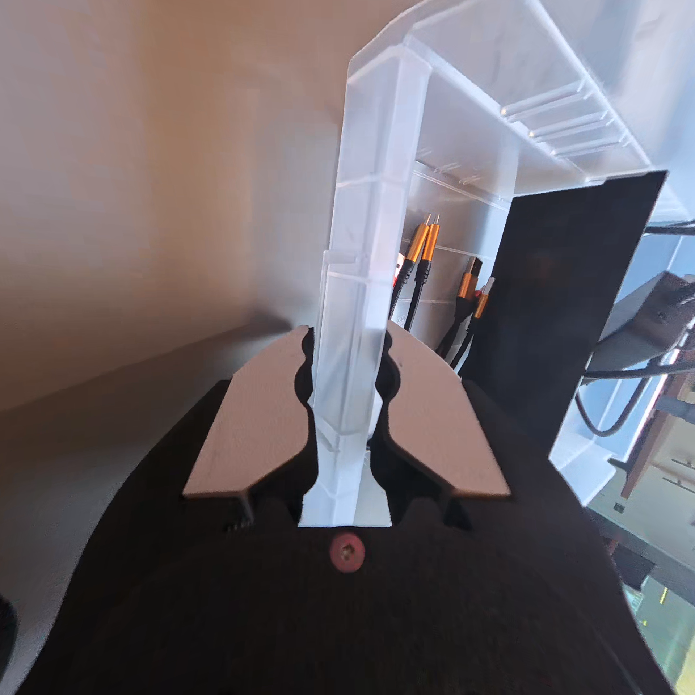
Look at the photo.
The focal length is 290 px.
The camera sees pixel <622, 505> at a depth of 452.2 cm.
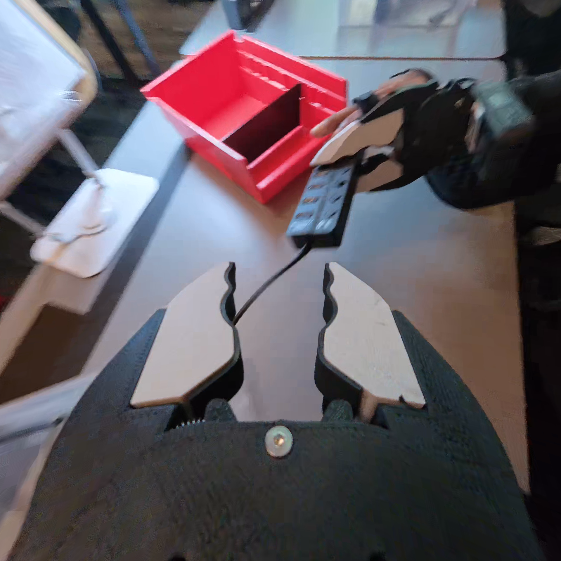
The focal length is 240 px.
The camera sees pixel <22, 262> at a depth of 138.6 cm.
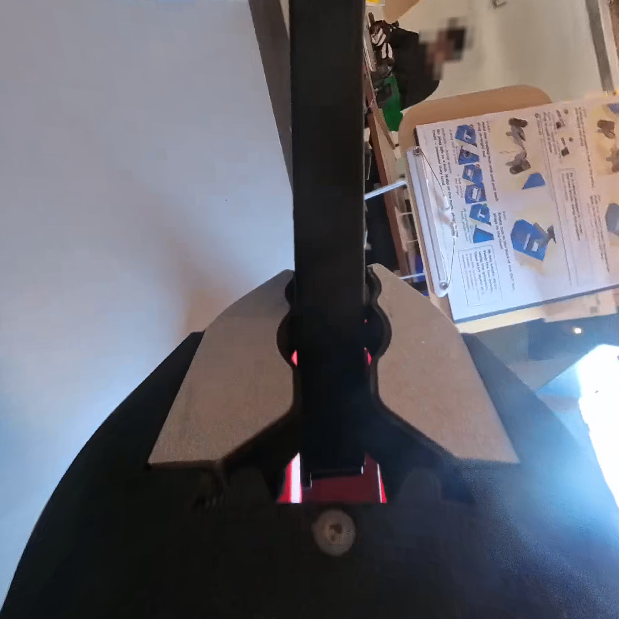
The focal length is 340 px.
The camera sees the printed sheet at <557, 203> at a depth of 45.9 cm.
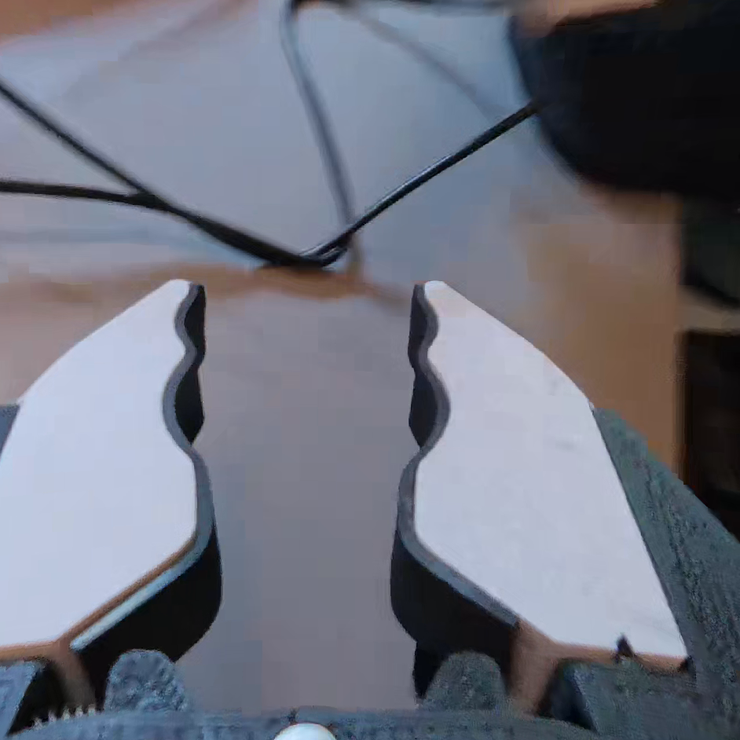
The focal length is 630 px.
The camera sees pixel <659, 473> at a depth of 8.7 cm.
